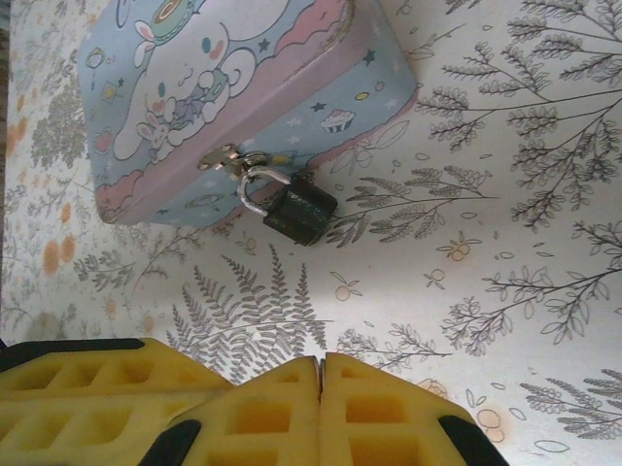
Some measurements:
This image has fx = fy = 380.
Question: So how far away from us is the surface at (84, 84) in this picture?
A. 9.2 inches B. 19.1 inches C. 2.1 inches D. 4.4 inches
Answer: A

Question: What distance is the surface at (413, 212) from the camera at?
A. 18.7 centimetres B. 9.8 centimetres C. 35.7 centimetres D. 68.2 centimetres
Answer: A

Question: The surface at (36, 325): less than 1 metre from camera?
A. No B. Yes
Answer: B

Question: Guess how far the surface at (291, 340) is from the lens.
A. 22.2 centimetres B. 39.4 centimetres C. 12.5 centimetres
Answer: A

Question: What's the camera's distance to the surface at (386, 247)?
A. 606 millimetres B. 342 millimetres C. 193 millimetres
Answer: C

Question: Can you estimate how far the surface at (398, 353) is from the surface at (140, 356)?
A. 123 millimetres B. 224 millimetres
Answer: A

